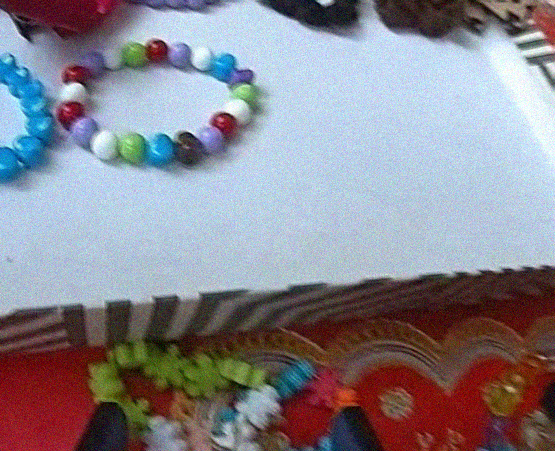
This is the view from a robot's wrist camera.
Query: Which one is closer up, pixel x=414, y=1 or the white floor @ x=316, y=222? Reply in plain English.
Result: Going with the white floor @ x=316, y=222.
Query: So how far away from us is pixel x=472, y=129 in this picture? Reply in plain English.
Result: Somewhere near 9.3 inches.
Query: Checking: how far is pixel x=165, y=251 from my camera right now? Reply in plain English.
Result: 6.0 inches, roughly.
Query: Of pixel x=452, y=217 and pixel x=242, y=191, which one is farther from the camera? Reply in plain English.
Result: Pixel x=452, y=217 is more distant.
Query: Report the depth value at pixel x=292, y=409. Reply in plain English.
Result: 5.6 inches.
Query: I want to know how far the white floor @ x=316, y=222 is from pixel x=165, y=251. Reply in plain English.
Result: That's roughly 2.1 inches.
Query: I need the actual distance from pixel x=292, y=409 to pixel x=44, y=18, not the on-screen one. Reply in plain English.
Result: I get 6.0 inches.
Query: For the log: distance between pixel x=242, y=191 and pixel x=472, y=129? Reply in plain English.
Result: They're about 5.2 inches apart.
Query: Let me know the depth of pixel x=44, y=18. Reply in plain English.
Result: About 6.0 inches from the camera.
